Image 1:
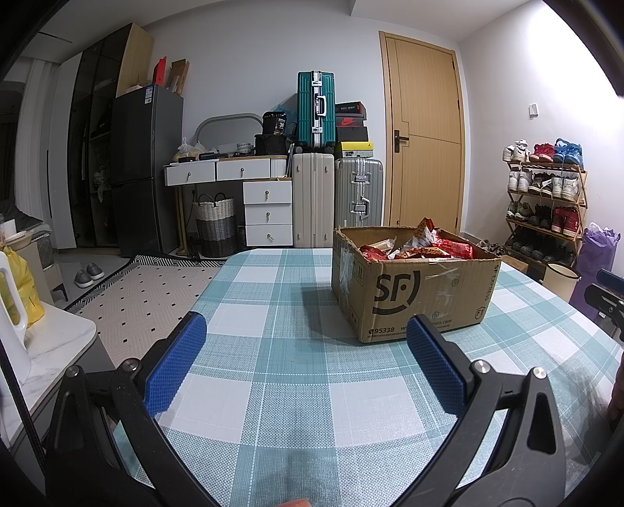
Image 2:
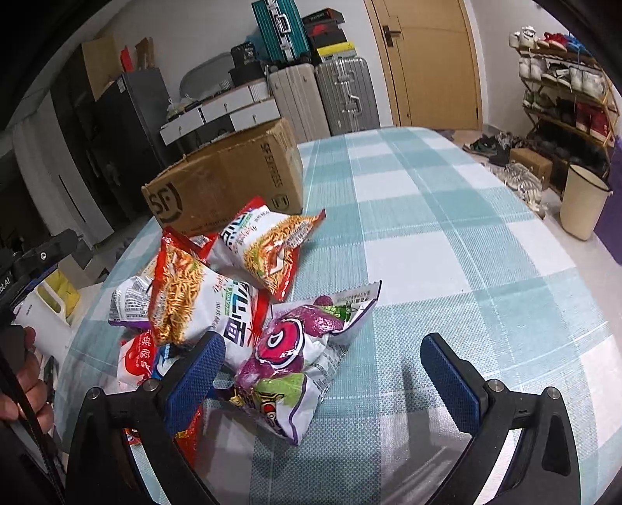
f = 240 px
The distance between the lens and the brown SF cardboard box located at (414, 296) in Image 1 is 10.6 inches.
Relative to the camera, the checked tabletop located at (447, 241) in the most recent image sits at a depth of 8.3 inches.
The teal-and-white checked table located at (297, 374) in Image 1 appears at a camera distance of 9.4 inches.
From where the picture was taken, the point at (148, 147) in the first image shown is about 62.2 inches away.
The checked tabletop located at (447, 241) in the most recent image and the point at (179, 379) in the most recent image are 9.2 inches apart.
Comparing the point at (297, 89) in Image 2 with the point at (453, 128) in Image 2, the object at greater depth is the point at (453, 128) in Image 2.
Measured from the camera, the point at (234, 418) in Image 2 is 5.4 inches away.
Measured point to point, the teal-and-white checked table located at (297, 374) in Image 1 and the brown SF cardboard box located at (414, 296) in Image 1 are 6.4 inches apart.
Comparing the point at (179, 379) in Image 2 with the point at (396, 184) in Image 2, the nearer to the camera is the point at (179, 379) in Image 2.
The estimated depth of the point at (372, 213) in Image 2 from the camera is 10.6 inches.
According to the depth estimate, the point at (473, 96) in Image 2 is 63.5 inches from the camera.
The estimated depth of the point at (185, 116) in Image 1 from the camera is 77.3 inches.
